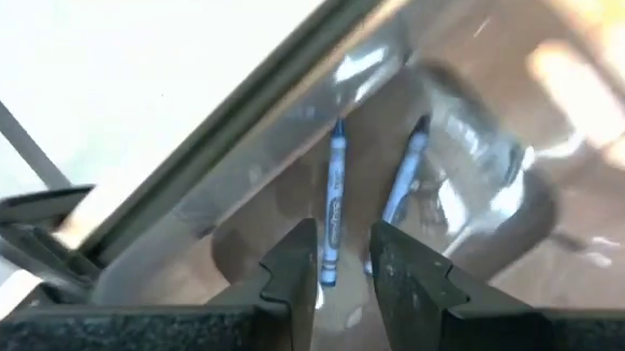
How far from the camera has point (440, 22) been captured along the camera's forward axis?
0.185 m

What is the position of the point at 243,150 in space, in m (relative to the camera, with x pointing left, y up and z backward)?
(0.040, 0.014, -0.200)

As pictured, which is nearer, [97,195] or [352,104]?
[352,104]

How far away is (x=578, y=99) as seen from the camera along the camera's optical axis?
0.180 meters

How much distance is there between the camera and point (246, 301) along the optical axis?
5.9cm

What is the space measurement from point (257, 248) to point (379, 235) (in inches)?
4.96

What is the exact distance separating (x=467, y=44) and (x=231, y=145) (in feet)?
0.457

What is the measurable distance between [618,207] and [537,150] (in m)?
0.052

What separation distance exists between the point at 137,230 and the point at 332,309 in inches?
4.93

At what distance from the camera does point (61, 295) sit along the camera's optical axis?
0.652ft

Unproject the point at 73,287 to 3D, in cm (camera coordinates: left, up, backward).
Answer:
(13.3, -6.2, -19.2)

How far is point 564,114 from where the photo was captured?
0.181m

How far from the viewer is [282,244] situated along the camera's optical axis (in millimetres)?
85

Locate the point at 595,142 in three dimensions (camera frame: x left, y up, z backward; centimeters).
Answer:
(-14.9, 1.8, -18.1)

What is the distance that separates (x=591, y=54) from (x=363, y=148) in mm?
127

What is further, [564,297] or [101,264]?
[101,264]

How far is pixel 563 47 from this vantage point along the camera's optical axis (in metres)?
0.179

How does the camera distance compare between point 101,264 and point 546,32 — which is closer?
point 546,32

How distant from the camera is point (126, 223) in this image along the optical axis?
0.207m

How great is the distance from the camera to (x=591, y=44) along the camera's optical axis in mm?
177

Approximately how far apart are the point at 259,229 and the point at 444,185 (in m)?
0.108
